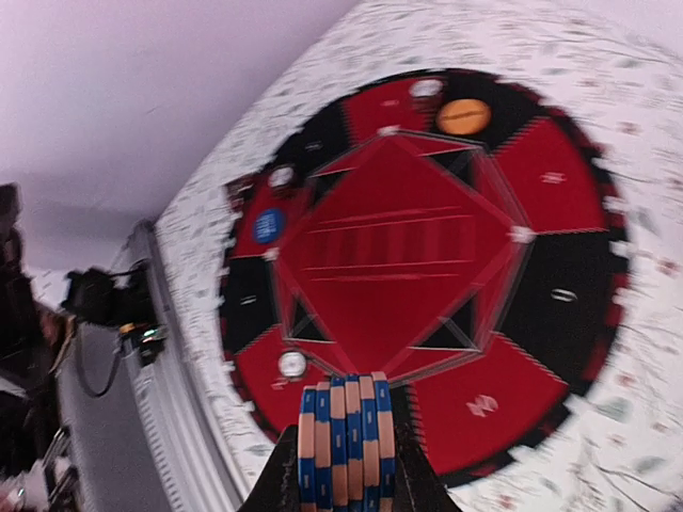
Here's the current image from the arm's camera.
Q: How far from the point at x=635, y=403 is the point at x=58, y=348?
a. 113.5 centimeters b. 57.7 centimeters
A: a
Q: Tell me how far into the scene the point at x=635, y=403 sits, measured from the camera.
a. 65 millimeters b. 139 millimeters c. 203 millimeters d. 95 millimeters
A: c
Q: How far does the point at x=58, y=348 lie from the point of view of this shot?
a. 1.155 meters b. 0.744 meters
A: b
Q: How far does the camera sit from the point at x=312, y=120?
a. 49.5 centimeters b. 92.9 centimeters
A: a
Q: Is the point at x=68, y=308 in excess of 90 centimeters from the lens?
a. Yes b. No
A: b
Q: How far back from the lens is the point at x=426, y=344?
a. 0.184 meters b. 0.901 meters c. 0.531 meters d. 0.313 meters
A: d
